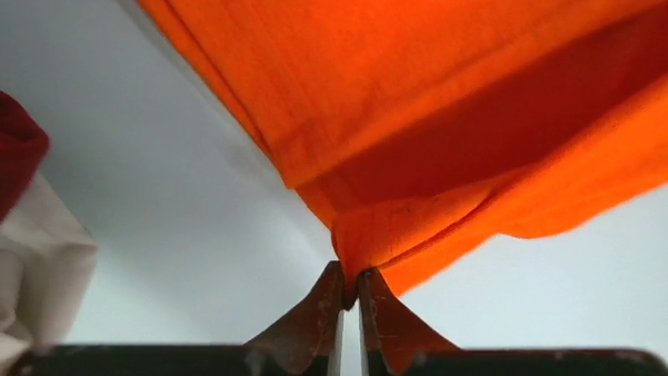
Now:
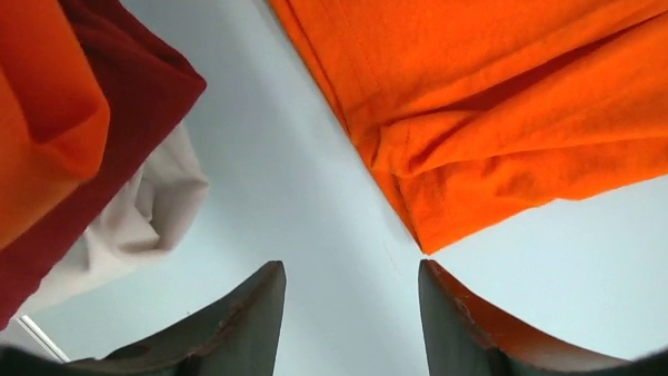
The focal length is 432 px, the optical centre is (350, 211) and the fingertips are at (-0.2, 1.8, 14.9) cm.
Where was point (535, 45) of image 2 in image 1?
[523, 39]
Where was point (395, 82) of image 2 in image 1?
[336, 101]
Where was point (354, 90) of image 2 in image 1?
[279, 116]
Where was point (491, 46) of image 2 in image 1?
[466, 44]
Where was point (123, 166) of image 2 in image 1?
out of view
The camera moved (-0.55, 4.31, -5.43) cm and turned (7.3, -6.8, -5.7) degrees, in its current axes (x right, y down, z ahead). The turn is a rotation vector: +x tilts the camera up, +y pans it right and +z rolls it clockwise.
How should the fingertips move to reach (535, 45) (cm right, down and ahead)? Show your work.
Match in image 1: (523, 39)
Lens distortion: small
With the camera's turn undone = (523, 39) rotated by (-7.3, 6.8, 5.7) degrees = (591, 113)
Shift in y = 113 - 45 = 68 px
Pixels from centre = 113 - 211 = -98 px
Depth = (focal length * move down - pixels from centre * move ahead) / shift = (432 * 4.31 - (-98) * (-5.43)) / 68 = (1861.92 - 532.14) / 68 = 1329.78 / 68 = 19.6 cm
Right of the camera = (x - centre x) * depth / focal length = (535 - 350) * 19.6 / 432 = 8.4 cm
Down from the camera = (y - centre y) * depth / focal length = (45 - 211) * 19.6 / 432 = -7.5 cm
Offset = (right, down, depth) - fingertips = (8.4, -7.5, 19.6) - (-0.2, 1.8, 14.9) = (8.6, -9.3, 4.7) cm
Would the fingertips close on that exact spot? no
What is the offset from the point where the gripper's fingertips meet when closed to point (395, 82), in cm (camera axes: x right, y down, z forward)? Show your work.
Match in image 1: (336, 101)
Lens distortion: small
With the camera's turn undone = (336, 101) rotated by (-7.3, 6.8, 5.7) degrees = (395, 159)
Shift in y = 159 - 82 = 77 px
Pixels from centre = 159 - 211 = -52 px
Depth = (focal length * move down - pixels from centre * move ahead) / shift = (432 * 4.31 - (-52) * (-5.43)) / 77 = (1861.92 - 282.36) / 77 = 1579.56 / 77 = 20.5 cm
Right of the camera = (x - centre x) * depth / focal length = (395 - 350) * 20.5 / 432 = 2.1 cm
Down from the camera = (y - centre y) * depth / focal length = (82 - 211) * 20.5 / 432 = -6.1 cm
Offset = (right, down, depth) - fingertips = (2.1, -6.1, 20.5) - (-0.2, 1.8, 14.9) = (2.3, -7.9, 5.6) cm
Would the fingertips close on that exact spot? no
